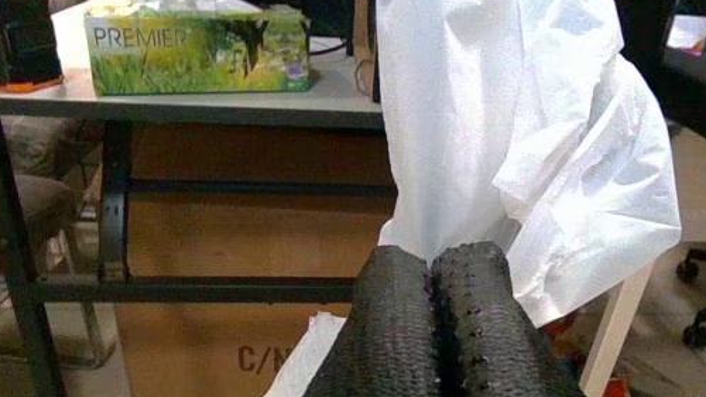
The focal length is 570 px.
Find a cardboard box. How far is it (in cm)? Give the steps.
Position in the image: (146, 51)
Opposite edges: (89, 49), (307, 49)
Apparent size = 307 - 89 = 218 px
Real size ≈ 17.9 cm
Depth = focal length × real size / apparent size = 570 × 17.9 / 218 = 46.8 cm
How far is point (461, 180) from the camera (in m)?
0.105
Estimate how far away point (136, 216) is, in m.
0.719
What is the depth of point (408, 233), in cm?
10.9
